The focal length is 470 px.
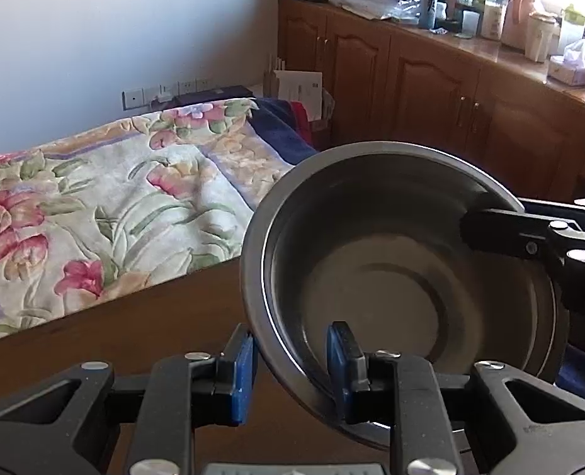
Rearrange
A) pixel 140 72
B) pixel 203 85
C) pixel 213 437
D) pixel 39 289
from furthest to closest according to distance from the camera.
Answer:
pixel 203 85 → pixel 140 72 → pixel 39 289 → pixel 213 437

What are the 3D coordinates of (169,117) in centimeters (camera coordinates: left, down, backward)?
(33.8, -32.9, -123.3)

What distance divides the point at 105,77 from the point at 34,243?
119.6cm

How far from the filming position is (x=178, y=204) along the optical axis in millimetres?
946

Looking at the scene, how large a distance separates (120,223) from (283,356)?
0.822m

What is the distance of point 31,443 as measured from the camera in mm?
62

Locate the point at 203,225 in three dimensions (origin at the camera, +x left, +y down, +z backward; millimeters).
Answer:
(172, -23, -895)

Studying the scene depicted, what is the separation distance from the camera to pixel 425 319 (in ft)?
0.656

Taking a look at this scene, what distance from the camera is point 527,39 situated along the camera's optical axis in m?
1.211

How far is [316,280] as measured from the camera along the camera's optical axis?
0.195 metres

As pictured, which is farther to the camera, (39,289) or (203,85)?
(203,85)

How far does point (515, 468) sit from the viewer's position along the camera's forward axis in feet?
0.192

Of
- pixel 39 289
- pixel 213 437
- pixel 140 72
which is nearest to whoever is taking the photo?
pixel 213 437

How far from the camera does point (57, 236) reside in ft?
2.759

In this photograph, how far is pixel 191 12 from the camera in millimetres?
1797

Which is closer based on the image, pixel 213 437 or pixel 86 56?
pixel 213 437

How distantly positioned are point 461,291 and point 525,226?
0.045m

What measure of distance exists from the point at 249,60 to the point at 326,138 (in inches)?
21.75

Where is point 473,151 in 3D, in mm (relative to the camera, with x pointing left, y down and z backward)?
(-543, -256, -1318)

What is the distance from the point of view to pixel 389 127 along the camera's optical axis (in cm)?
161.6

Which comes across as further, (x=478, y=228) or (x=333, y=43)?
(x=333, y=43)

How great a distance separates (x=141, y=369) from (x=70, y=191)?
0.791 meters

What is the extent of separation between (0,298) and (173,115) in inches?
28.54
